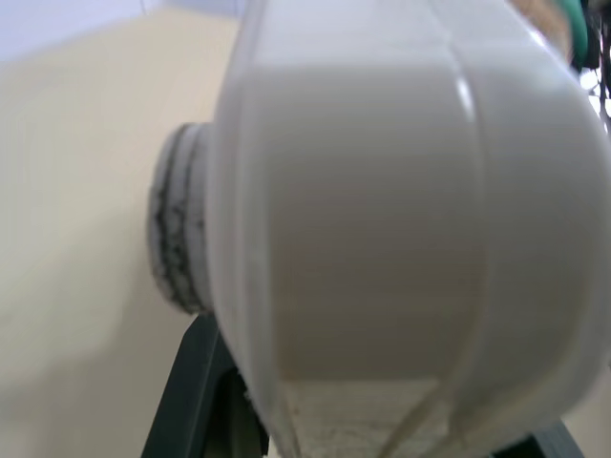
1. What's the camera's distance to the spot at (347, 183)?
Approx. 5.3 centimetres.
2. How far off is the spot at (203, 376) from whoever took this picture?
Approx. 6.3 centimetres.
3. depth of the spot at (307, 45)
Approx. 6.0 centimetres.
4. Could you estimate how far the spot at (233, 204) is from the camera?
Approx. 5.7 centimetres.
